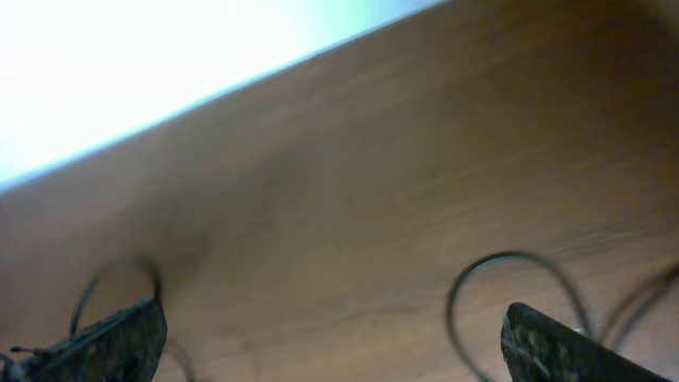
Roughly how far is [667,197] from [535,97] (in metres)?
0.19

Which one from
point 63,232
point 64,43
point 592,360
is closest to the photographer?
point 592,360

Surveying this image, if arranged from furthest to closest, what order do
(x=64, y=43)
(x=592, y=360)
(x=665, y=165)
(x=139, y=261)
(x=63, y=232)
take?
(x=63, y=232)
(x=139, y=261)
(x=64, y=43)
(x=665, y=165)
(x=592, y=360)

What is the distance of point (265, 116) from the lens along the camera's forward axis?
0.58 meters

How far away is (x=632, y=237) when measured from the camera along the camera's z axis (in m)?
0.38

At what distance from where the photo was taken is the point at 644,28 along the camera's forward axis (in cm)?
46.7

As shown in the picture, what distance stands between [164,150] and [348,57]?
13.96 inches

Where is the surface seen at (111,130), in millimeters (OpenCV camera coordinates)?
(-385, -102, 579)

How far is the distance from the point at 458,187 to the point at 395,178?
0.269 feet

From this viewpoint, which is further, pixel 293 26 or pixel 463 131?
pixel 293 26

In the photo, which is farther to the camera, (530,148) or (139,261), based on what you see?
(139,261)

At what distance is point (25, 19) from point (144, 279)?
360 millimetres

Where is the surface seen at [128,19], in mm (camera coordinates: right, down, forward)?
(-271, -220, 440)

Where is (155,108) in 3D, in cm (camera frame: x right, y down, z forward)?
(-30.5, -13.6, 57.0)

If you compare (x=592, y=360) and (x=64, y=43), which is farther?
(x=64, y=43)

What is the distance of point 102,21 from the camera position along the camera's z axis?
43.4 cm

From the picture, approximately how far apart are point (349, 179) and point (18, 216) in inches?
24.67

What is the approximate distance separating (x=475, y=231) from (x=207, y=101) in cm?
46.9

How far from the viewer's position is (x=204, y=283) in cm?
48.2

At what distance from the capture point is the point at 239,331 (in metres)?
0.44

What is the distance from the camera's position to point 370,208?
46.4 cm

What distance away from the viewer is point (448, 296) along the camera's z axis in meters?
0.40

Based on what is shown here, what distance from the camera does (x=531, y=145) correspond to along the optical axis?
443 mm
